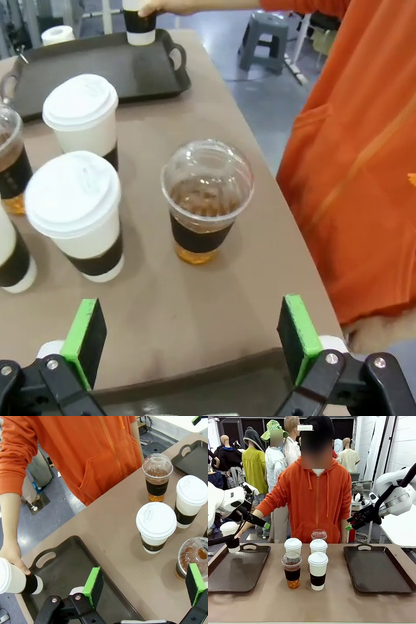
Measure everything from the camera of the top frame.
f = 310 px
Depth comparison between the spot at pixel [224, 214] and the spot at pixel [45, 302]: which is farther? The spot at pixel [45, 302] sits farther back.
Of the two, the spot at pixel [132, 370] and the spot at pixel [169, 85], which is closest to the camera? The spot at pixel [132, 370].
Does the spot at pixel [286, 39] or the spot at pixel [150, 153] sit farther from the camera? The spot at pixel [286, 39], by depth.
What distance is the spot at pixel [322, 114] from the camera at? Roughly 43.7 cm.
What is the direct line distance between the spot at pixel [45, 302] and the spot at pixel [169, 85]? Around 46.9 cm.
